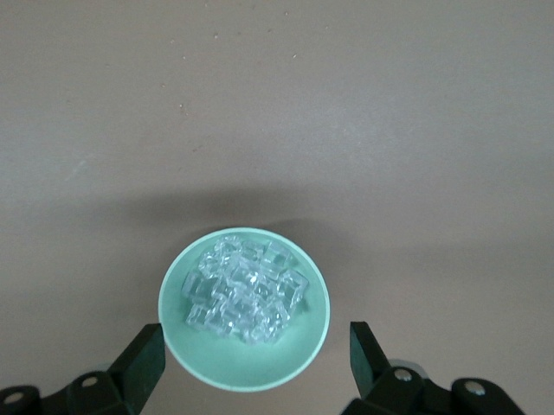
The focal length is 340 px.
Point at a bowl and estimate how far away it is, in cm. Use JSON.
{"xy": [228, 363], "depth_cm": 29.2}
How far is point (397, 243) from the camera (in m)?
0.309
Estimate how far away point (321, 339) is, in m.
0.263
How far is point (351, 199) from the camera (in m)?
0.304
